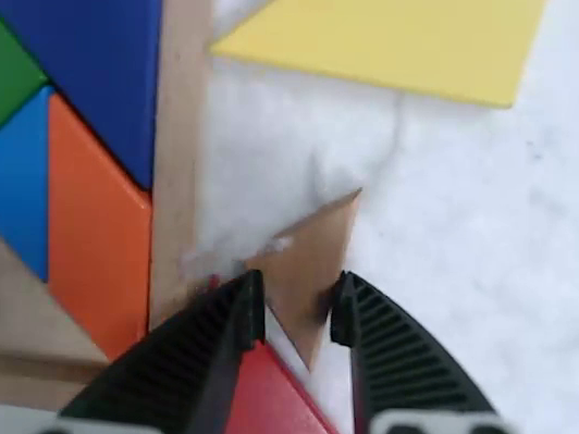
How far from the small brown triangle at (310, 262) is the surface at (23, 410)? 9.7 centimeters
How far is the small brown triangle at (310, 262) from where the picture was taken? 11.9 centimeters
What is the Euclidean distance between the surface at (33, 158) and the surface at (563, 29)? 12.1 centimeters
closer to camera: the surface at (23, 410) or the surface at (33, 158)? the surface at (33, 158)
